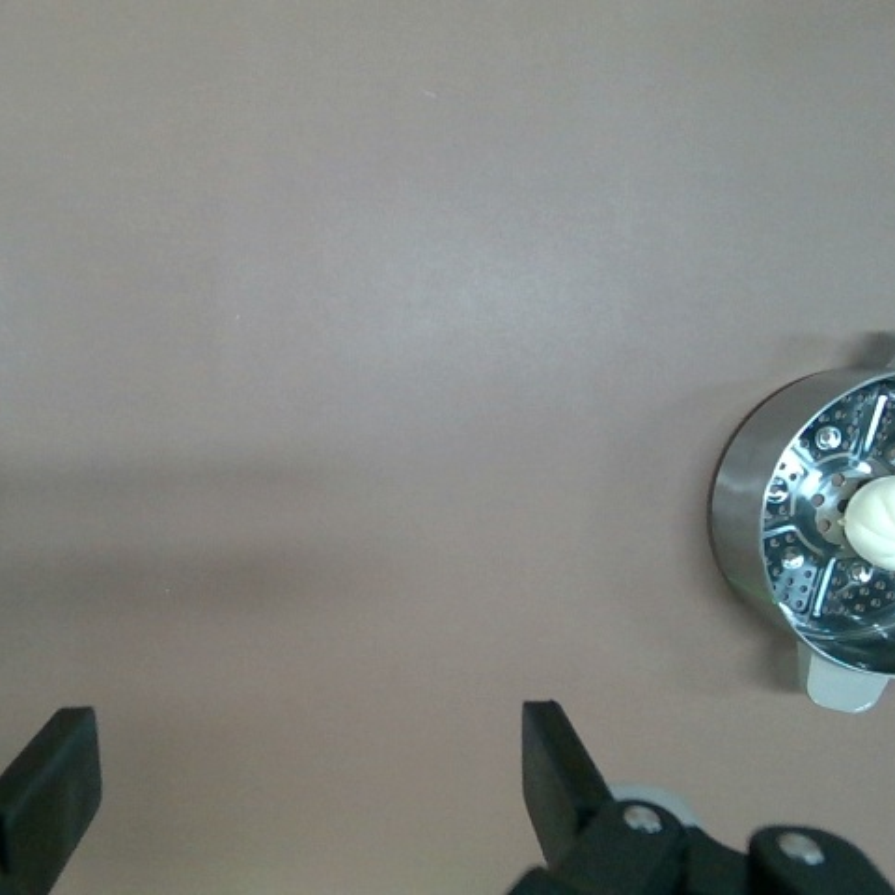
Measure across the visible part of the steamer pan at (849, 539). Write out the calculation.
Actual size ≈ 27.2 cm
Opposite edges: (831, 371), (831, 707)
Size in pixels = 707 − 371 = 336 px
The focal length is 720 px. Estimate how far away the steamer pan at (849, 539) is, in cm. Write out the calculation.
Depth = focal length × actual size ÷ size in pixels = 720 × 27.2 ÷ 336 = 58.3 cm
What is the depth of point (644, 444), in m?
0.602
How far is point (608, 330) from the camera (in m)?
0.592
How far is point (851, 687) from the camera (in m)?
0.578
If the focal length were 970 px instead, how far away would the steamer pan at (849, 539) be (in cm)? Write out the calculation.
Depth = focal length × actual size ÷ size in pixels = 970 × 27.2 ÷ 336 = 78.5 cm
